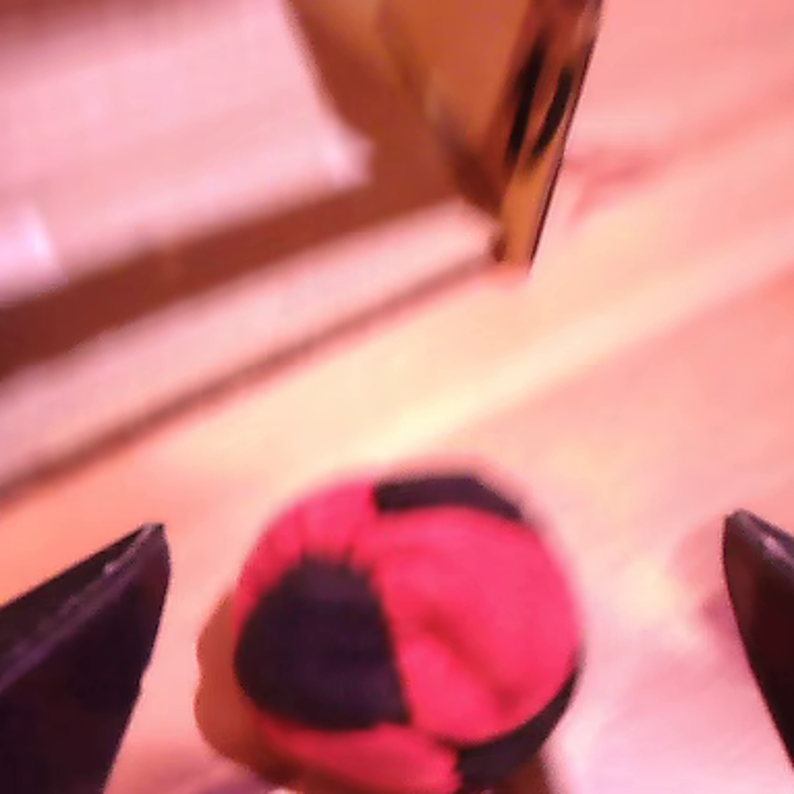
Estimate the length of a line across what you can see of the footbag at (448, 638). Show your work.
True span ≈ 5.7 cm
Edge pixels: (236, 651), (579, 631)
Apparent span = √((579 - 236)² + (651 - 631)²) = 344 px
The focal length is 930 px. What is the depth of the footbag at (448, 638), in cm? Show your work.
Distance from the camera = focal length × true span / apparent span = 930 × 5.7 / 344 = 15.4 cm
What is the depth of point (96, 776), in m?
0.11
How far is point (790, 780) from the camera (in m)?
0.17
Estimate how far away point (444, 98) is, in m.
0.24
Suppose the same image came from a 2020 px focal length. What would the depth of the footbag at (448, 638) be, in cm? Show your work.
Distance from the camera = focal length × true span / apparent span = 2020 × 5.7 / 344 = 33.5 cm
